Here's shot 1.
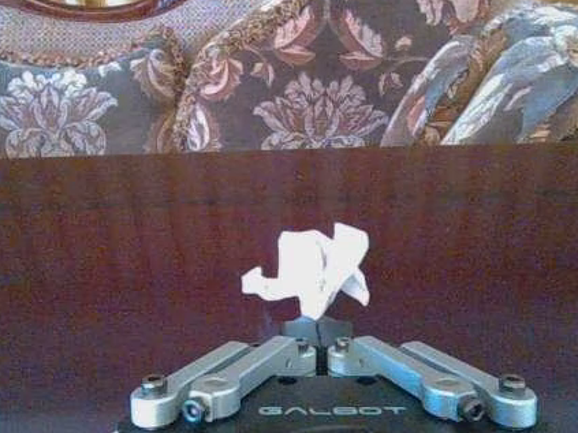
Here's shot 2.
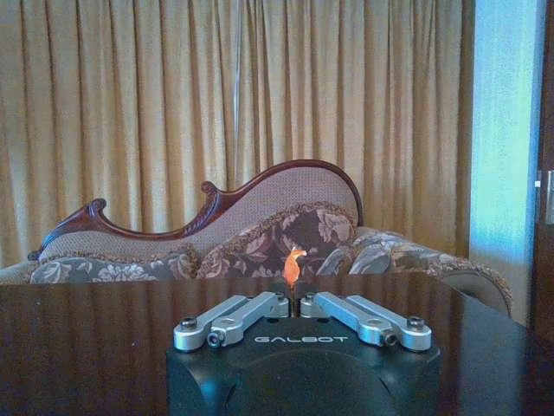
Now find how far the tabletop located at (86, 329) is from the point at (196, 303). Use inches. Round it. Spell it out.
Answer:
five inches
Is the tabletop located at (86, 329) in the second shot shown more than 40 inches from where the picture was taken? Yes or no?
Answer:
no
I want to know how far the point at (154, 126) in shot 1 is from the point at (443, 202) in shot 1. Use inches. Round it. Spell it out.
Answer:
forty-three inches
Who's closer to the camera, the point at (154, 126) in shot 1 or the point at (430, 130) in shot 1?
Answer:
the point at (430, 130) in shot 1
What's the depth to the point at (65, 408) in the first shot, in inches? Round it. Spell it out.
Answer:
eight inches
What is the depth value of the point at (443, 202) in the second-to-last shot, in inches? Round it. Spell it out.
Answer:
thirteen inches
